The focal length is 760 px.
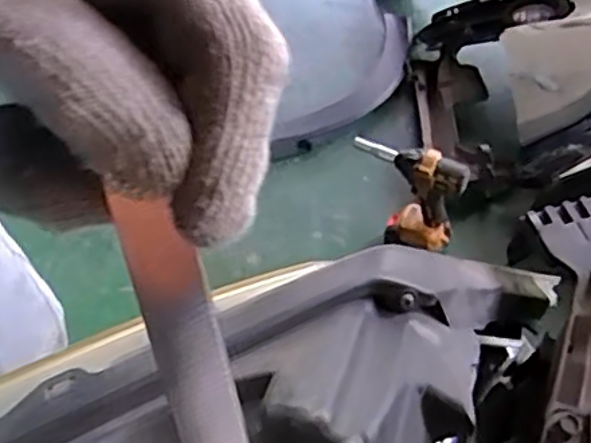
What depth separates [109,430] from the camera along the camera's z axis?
268 millimetres

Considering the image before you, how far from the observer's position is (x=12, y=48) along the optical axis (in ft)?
0.61

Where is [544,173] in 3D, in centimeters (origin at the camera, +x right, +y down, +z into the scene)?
(49.6, -9.5, 145.1)

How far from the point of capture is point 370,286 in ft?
1.06

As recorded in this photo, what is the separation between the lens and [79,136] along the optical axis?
0.625ft

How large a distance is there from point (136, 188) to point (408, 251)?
0.569ft

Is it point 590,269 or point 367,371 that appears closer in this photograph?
point 367,371

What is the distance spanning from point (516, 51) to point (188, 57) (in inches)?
59.20

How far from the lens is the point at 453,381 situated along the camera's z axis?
0.32 metres

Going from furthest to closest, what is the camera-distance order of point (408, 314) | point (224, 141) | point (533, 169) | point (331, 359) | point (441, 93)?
1. point (441, 93)
2. point (533, 169)
3. point (408, 314)
4. point (331, 359)
5. point (224, 141)

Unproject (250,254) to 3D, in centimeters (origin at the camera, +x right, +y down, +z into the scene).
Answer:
(-7.7, 5.9, 141.3)

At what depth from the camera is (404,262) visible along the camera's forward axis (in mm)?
337

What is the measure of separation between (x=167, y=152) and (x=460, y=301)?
0.653 ft

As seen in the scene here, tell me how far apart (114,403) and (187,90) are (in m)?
0.12

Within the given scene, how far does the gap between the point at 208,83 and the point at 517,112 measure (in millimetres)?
1465

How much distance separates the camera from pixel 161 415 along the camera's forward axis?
27.4 cm

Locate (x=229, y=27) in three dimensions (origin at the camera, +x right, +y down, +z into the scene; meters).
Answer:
(-0.016, -0.047, 0.187)

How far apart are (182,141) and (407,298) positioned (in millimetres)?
164

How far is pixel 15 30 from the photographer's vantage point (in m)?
0.18

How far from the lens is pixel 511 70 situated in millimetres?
1579

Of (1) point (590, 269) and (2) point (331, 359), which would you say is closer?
(2) point (331, 359)

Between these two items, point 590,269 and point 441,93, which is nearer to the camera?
point 590,269

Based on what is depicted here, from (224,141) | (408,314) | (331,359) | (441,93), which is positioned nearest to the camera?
(224,141)
